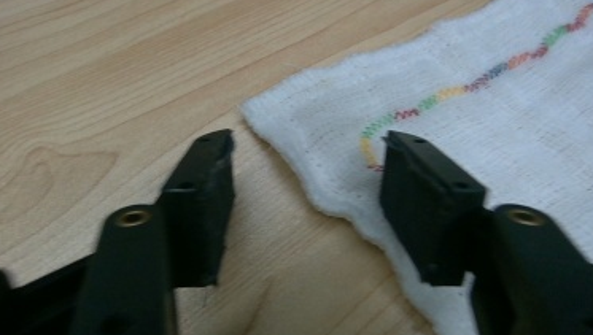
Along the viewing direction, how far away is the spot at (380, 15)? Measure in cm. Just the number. 14.8
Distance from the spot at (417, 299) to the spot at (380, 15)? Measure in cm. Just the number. 11.5
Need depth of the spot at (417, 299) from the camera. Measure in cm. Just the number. 9.4
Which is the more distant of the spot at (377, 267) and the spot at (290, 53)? spot at (290, 53)
